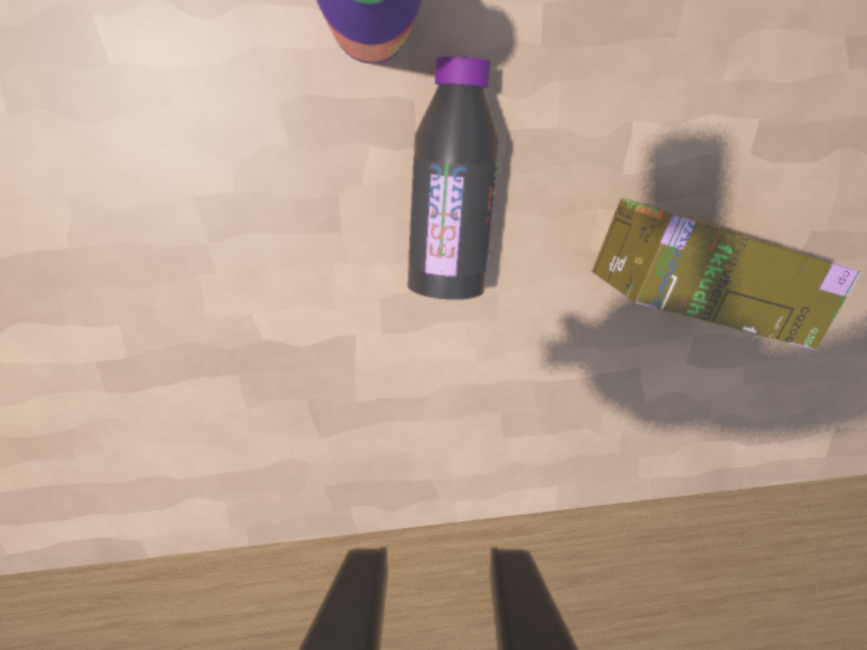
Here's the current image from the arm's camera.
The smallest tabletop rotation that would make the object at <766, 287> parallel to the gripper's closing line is 16°.
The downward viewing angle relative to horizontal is 68°.
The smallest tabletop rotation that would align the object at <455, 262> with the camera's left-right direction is 86°.
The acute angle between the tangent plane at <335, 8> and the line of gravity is 18°.
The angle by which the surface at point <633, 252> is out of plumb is 0°.
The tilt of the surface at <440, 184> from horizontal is 25°.
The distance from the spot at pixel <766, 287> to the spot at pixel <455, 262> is 0.185m.
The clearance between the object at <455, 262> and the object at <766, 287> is 0.081m.
